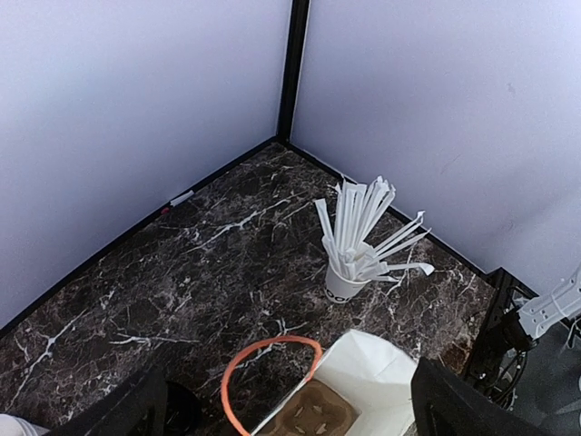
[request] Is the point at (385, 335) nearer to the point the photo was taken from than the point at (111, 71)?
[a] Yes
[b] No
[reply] [b]
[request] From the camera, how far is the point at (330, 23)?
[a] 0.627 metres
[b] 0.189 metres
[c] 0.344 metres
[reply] [a]
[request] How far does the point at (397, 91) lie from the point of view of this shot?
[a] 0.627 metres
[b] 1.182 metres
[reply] [a]
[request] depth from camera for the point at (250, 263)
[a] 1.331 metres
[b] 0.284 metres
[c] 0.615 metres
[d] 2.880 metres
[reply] [c]
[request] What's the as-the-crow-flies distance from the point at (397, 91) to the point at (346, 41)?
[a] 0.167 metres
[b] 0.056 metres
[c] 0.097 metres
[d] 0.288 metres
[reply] [a]
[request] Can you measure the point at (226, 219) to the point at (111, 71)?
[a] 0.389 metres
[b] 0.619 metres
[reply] [a]
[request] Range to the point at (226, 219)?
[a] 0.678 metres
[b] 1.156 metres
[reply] [a]
